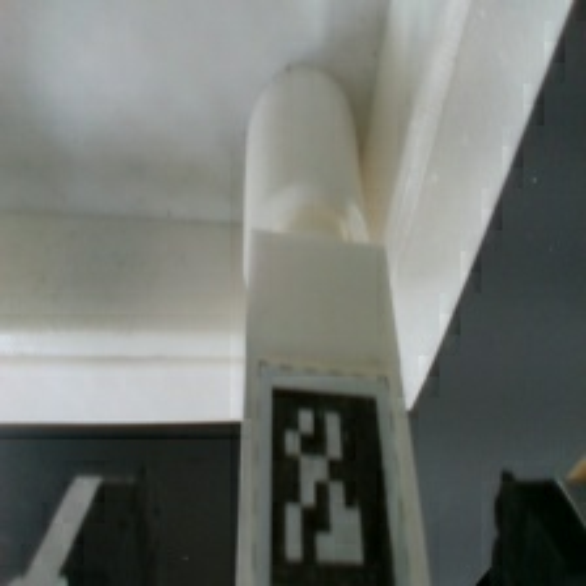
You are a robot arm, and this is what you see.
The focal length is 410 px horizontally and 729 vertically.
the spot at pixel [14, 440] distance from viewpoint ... 19.8 centimeters.
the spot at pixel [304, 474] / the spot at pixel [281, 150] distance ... 4.9 centimeters.
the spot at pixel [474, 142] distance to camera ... 9.4 centimeters.
